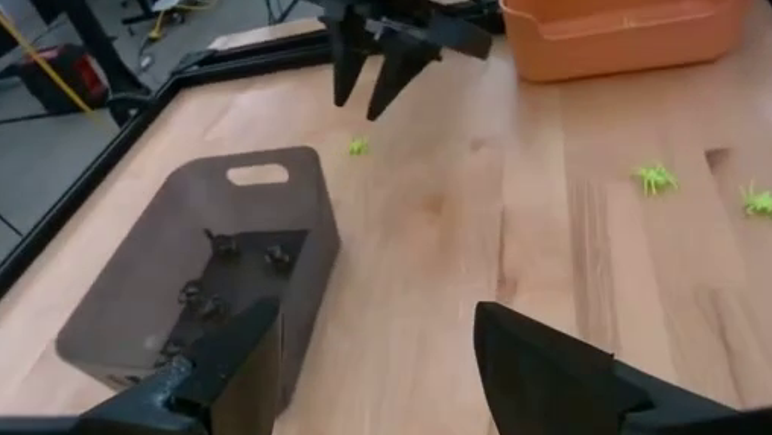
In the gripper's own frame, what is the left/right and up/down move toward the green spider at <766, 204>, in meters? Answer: Right by 0.270 meters and down by 0.030 meters.
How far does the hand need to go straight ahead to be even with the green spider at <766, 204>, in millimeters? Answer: 206 millimeters.
